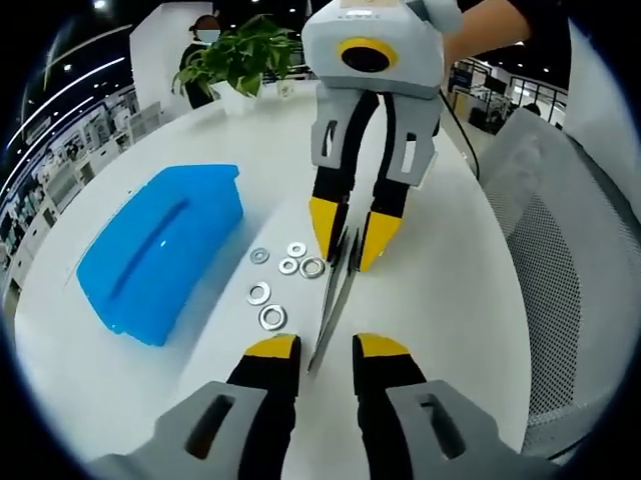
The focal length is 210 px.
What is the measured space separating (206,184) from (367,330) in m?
0.201

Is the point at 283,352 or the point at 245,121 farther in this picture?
the point at 245,121

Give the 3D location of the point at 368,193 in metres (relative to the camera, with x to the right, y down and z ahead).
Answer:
(0.047, -0.051, 0.225)

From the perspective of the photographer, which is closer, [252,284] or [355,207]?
[252,284]

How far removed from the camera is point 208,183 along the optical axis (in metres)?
0.189

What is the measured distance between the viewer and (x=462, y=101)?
3.380 meters

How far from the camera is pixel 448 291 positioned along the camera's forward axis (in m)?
0.141

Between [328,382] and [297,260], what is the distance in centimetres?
9.5

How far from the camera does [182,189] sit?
205mm

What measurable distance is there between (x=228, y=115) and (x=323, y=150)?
2.070 feet

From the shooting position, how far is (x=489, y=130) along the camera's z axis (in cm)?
326.0

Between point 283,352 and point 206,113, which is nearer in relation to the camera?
point 283,352

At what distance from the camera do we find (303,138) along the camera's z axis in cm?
34.3

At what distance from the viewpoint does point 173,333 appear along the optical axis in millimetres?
117

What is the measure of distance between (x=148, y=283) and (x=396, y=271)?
0.176 meters

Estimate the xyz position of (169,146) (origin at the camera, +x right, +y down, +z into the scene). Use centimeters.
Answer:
(-41.5, -25.2, 41.1)

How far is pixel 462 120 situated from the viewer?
12.046ft

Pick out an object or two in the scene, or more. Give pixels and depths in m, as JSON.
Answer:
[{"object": "tweezers", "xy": [336, 301], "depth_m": 0.140}]
